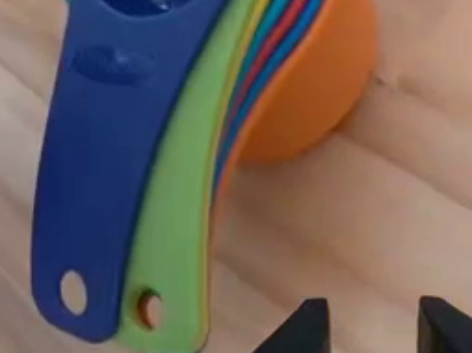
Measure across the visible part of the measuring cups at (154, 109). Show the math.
Physical size ≈ 8.0 cm
Edge pixels: (52, 98), (331, 128)
Size in the image = √((331 − 52)² + (128 − 98)²) = 281 px
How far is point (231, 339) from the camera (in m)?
0.195
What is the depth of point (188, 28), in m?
0.138
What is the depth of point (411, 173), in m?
0.188
